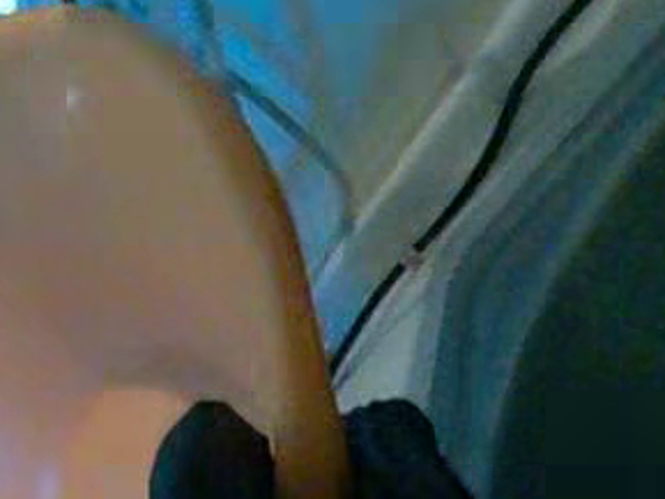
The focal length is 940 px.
Depth of the point at (x=219, y=433) from the viewer? Answer in mm. Leave out the unit.
84
I'm trying to figure out if the point at (x=88, y=208) or the point at (x=500, y=332) is closer to the camera. Which?
point at (x=88, y=208)
Work out which of the point at (x=387, y=81) and the point at (x=235, y=134) is closer to the camera.
point at (x=235, y=134)
Compared with the point at (x=500, y=72), is the point at (x=141, y=79) farther from the camera?
no
